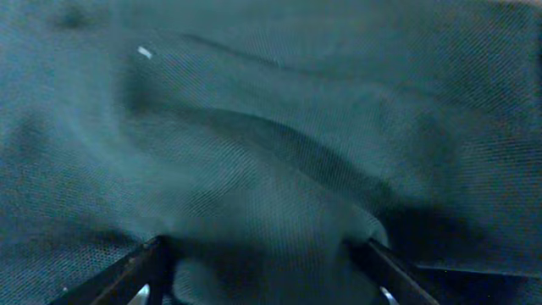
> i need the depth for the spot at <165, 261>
9 cm
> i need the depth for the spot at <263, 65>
11 cm
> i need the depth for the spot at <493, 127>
10 cm
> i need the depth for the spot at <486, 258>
9 cm
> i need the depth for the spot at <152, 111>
10 cm
